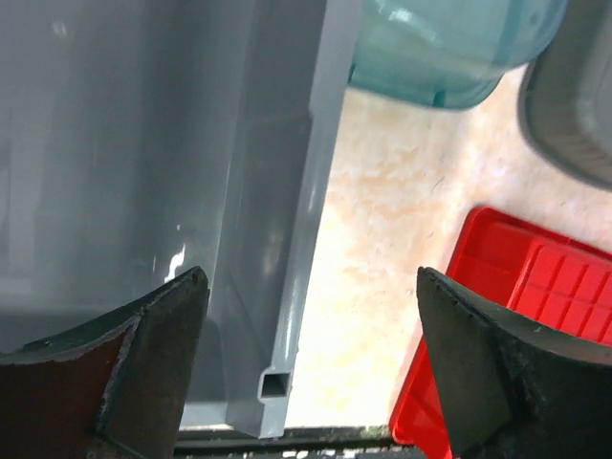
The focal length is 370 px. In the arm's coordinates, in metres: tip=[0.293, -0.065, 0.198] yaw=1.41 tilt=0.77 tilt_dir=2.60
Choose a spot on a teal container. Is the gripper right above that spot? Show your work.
Teal container: at (432, 53)
Spot straight below the gripper: (298, 265)
Error right in the picture ~ 0.141 m
Error up in the picture ~ 0.130 m
Picture right, in the arm's axes = (cos(yaw), sin(yaw)) = (cos(1.41), sin(1.41)) = (0.160, 0.987)
Picture up, in the arm's axes = (-sin(yaw), cos(yaw)) = (-0.987, 0.160)
Move = error right * picture right + error up * picture up = 0.141 * (0.160, 0.987) + 0.130 * (-0.987, 0.160) = (-0.106, 0.160) m
New position = tip + move = (0.293, -0.065) + (-0.106, 0.160) = (0.187, 0.095) m
Length of the move = sqrt((-0.106)**2 + 0.160**2) = 0.192 m
Lined up (within 0.02 m)? 0.192 >= 0.02, so no
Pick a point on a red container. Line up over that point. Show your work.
Red container: at (551, 277)
Spot straight below the gripper: (298, 265)
Error right in the picture ~ 0.286 m
Error up in the picture ~ -0.065 m
Picture right, in the arm's axes = (cos(yaw), sin(yaw)) = (cos(1.41), sin(1.41)) = (0.160, 0.987)
Picture up, in the arm's axes = (-sin(yaw), cos(yaw)) = (-0.987, 0.160)
Move = error right * picture right + error up * picture up = 0.286 * (0.160, 0.987) + (-0.065) * (-0.987, 0.160) = (0.110, 0.272) m
New position = tip + move = (0.293, -0.065) + (0.110, 0.272) = (0.403, 0.207) m
Length of the move = sqrt(0.110**2 + 0.272**2) = 0.293 m
Lined up already (within 0.02 m)? 0.293 >= 0.02, so no
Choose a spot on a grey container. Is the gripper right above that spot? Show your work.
Grey container: at (168, 126)
Spot straight below the gripper: (298, 265)
Error right in the picture ~ -0.056 m
Error up in the picture ~ 0.075 m
Picture right, in the arm's axes = (cos(yaw), sin(yaw)) = (cos(1.41), sin(1.41)) = (0.160, 0.987)
Picture up, in the arm's axes = (-sin(yaw), cos(yaw)) = (-0.987, 0.160)
Move = error right * picture right + error up * picture up = -0.056 * (0.160, 0.987) + 0.075 * (-0.987, 0.160) = (-0.083, -0.043) m
New position = tip + move = (0.293, -0.065) + (-0.083, -0.043) = (0.210, -0.108) m
Length of the move = sqrt((-0.083)**2 + (-0.043)**2) = 0.093 m
Lined up (within 0.02 m)? 0.093 >= 0.02, so no
